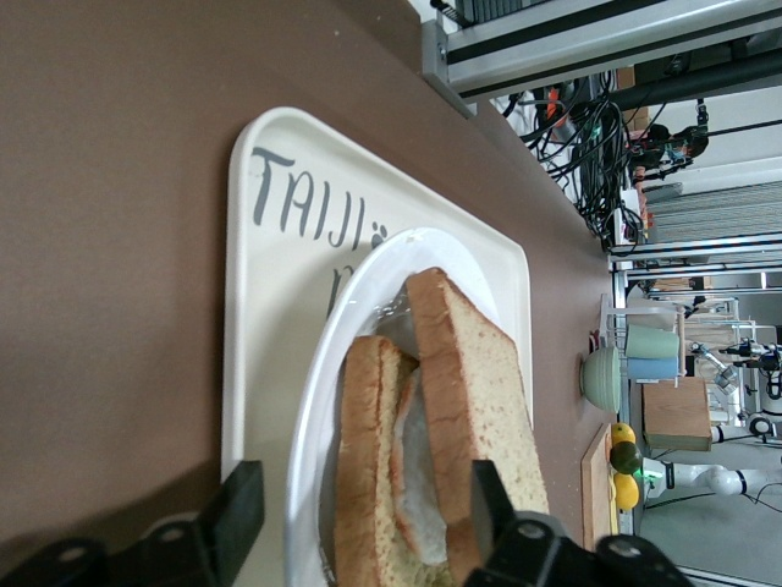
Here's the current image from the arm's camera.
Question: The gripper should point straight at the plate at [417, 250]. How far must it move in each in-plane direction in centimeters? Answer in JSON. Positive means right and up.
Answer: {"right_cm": 2.1, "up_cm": 8.0}

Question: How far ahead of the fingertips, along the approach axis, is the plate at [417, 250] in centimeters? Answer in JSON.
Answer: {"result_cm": 7.1}

